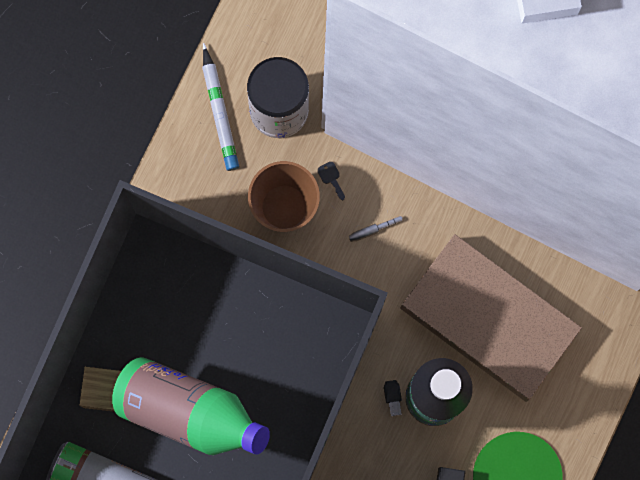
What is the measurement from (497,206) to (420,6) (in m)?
0.537

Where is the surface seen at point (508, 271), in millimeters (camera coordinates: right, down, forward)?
(209, 35, 2260)

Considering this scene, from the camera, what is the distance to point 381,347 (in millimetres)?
2246

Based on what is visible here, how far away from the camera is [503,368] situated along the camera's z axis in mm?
2207

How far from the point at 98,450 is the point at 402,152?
465 mm

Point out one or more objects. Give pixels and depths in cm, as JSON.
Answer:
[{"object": "marker", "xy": [219, 112], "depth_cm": 226.8}, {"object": "box", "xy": [490, 318], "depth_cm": 221.5}]

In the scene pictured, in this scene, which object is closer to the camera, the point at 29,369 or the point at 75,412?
the point at 75,412

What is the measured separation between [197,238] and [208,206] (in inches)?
1.62

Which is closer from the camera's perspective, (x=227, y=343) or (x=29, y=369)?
(x=227, y=343)

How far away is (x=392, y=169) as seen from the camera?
227.5 cm

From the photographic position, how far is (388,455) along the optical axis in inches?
87.74

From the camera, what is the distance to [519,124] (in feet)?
5.926

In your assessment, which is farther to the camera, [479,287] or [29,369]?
[29,369]

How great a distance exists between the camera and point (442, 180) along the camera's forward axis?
220.8 centimetres

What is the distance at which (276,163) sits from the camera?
7.214ft

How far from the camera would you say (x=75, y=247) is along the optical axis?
3.060 m

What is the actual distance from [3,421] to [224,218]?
0.889m

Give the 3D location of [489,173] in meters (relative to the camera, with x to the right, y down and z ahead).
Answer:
(0.172, -0.067, 2.058)
